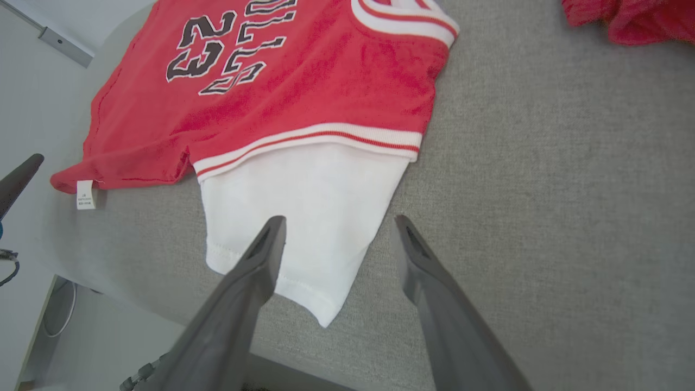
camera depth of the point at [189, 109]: 23.0 cm
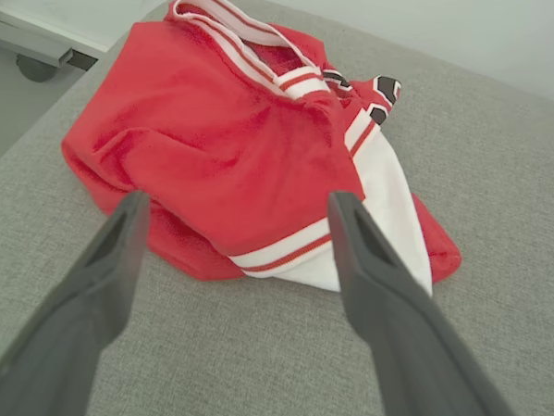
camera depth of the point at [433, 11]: 53.9 cm
